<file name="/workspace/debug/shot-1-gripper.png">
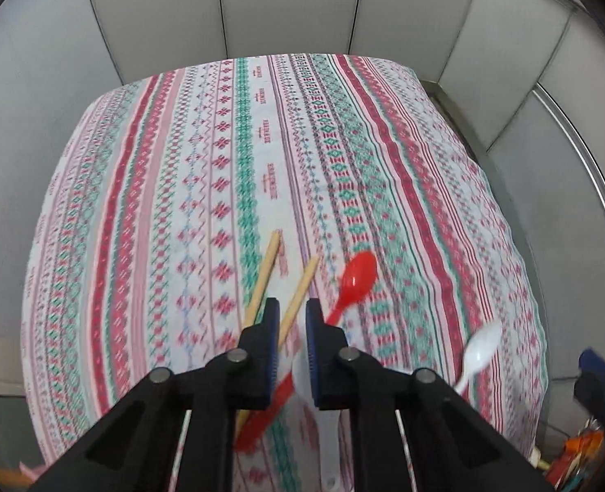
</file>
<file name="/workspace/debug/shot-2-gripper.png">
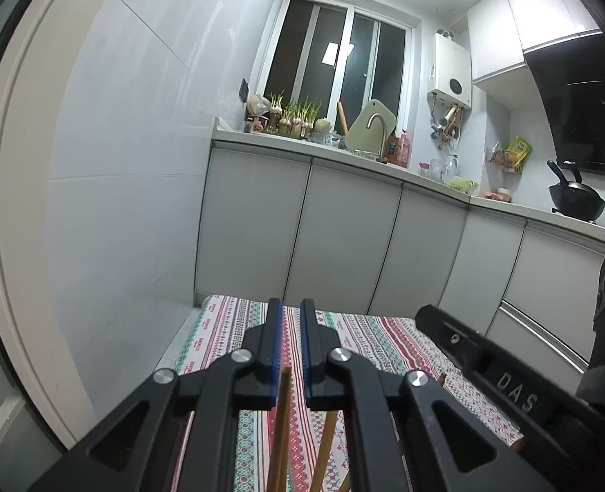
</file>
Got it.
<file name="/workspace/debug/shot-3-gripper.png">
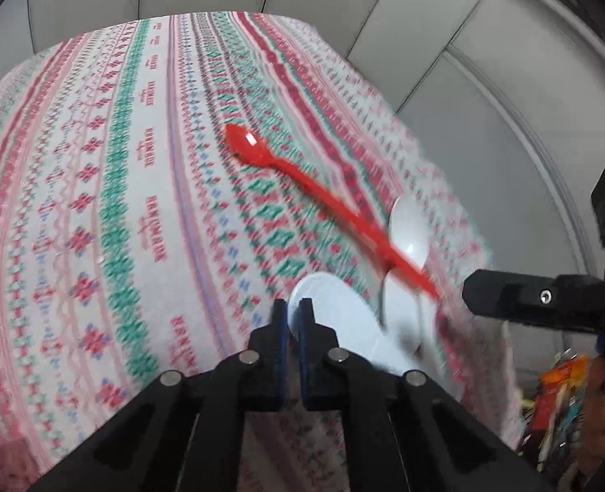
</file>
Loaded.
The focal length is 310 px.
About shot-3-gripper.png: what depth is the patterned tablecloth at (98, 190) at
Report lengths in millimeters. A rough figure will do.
approximately 126 mm
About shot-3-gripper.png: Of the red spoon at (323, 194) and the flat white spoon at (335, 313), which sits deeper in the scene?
the red spoon
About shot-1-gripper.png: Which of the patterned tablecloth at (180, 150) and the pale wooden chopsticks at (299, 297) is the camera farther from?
the patterned tablecloth
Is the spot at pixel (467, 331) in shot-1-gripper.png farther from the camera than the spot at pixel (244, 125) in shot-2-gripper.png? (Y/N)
N
